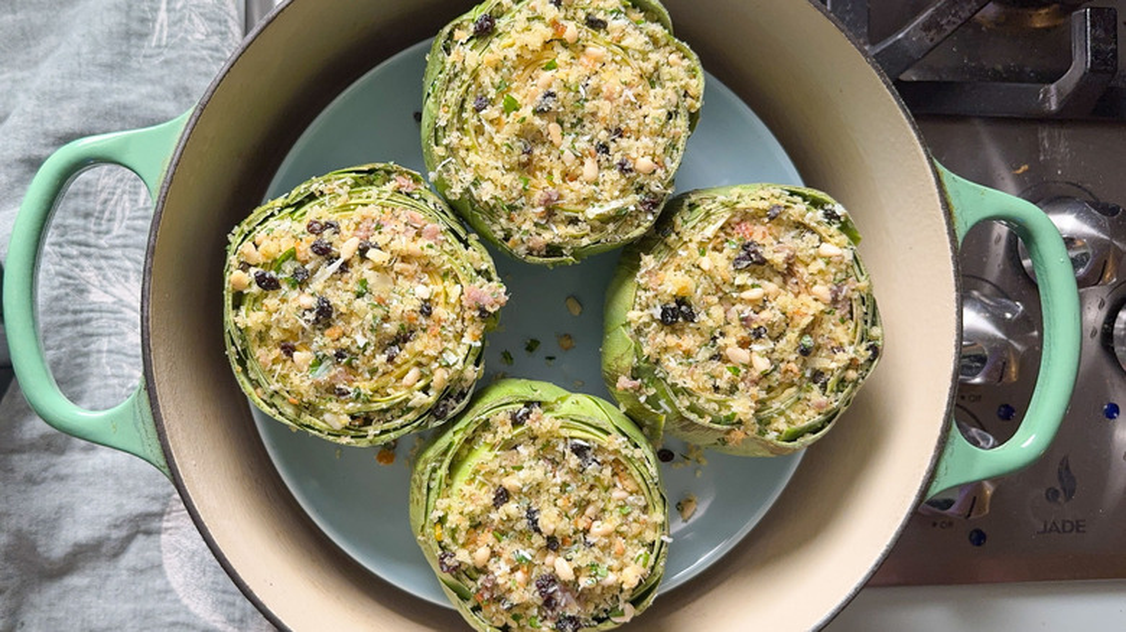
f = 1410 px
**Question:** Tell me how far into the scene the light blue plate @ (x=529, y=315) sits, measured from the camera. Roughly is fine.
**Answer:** Around 0.58m.

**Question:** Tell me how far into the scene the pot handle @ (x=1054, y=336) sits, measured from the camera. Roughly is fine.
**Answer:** Around 0.53m.

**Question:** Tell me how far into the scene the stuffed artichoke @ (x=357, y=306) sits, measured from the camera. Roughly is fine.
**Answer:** Around 0.50m.

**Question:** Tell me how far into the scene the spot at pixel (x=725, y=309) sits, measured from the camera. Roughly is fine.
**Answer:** Around 0.52m.

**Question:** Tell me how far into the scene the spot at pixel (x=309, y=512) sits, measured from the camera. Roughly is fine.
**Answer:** Around 0.57m.

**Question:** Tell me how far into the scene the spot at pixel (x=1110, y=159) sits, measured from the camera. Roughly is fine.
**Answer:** Around 0.64m.

